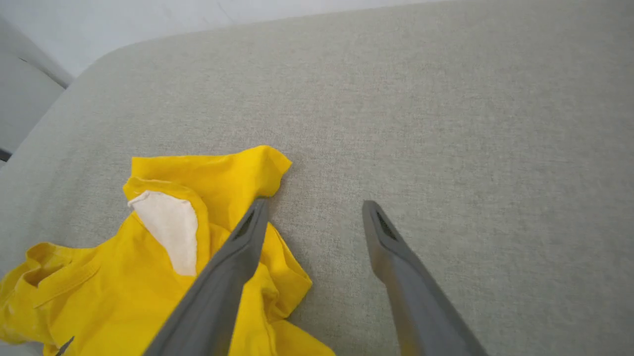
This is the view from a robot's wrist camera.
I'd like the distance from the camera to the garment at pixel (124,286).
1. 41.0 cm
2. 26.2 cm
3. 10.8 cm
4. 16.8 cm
4.

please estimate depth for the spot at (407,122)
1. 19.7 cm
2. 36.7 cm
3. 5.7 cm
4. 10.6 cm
1.

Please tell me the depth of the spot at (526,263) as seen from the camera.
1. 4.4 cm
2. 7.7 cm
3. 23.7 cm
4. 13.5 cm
4.

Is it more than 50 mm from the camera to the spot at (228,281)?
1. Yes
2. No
1.

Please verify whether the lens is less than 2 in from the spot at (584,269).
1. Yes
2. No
2.

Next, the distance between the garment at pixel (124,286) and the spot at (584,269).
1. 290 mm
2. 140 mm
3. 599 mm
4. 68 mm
1.

